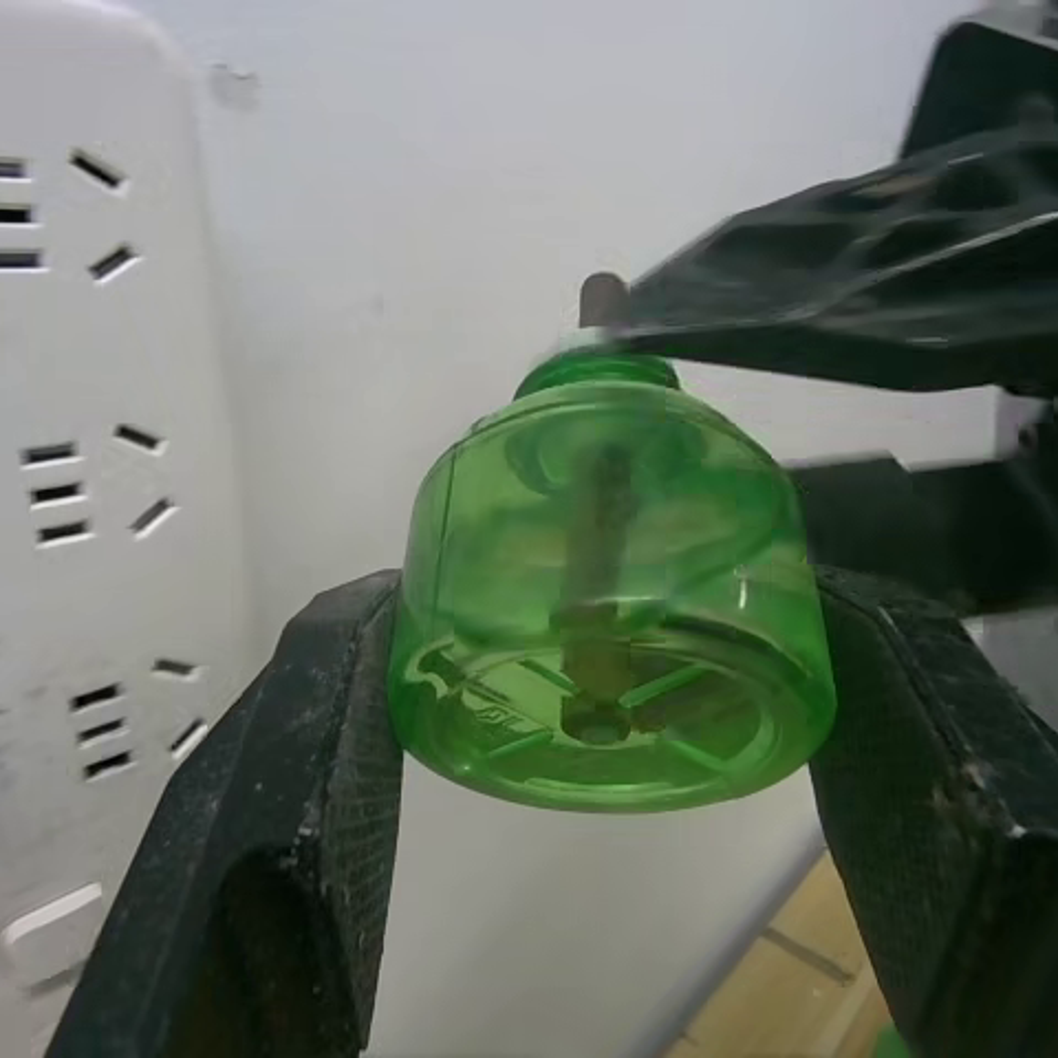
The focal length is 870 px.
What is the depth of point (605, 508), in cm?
7.7
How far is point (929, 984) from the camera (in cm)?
6.5
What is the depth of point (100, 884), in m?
0.16
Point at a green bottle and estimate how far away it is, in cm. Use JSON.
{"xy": [609, 649], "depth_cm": 7.1}
